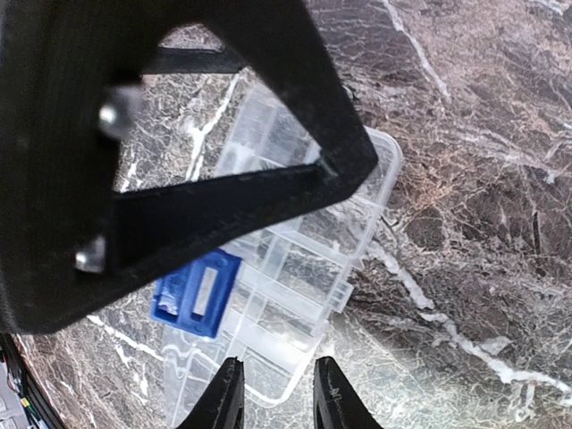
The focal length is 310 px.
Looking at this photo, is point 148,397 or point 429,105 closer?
point 429,105

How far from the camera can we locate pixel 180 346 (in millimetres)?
165

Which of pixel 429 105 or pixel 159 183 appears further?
pixel 159 183

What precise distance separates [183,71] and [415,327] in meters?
0.149

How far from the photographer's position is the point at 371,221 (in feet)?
0.405

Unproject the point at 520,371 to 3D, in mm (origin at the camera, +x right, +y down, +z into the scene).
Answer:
(105, 67, 91)

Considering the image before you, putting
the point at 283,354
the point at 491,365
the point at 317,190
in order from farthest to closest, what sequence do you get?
the point at 283,354
the point at 491,365
the point at 317,190

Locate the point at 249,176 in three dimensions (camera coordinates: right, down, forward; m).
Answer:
(-0.006, -0.008, 0.064)

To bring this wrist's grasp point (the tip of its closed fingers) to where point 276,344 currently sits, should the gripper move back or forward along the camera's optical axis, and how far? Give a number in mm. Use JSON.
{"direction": "forward", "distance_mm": 46}

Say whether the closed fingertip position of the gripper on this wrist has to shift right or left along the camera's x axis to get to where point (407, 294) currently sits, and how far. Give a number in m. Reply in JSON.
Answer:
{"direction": "right", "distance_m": 0.053}

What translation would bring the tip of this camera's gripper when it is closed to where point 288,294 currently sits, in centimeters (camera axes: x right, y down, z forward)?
(0.5, -1.5, 4.4)

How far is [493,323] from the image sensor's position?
0.099 m

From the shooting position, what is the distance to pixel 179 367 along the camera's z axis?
16.6 cm

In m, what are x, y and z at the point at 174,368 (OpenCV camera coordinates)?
(-0.064, 0.095, 0.167)

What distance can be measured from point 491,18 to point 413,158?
0.274 feet

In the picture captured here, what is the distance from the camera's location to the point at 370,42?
12.4 centimetres

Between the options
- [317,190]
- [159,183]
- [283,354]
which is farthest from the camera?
[159,183]

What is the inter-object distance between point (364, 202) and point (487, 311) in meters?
0.071

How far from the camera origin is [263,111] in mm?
146

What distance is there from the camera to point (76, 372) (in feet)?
0.734

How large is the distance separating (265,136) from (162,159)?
0.230ft

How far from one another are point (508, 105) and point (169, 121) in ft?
0.591

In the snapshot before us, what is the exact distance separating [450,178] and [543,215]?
0.045 meters

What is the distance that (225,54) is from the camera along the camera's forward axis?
0.124 m

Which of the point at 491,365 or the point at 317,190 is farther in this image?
the point at 491,365

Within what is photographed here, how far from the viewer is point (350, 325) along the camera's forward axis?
12.5 centimetres

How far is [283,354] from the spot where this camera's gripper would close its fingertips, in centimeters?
4.7
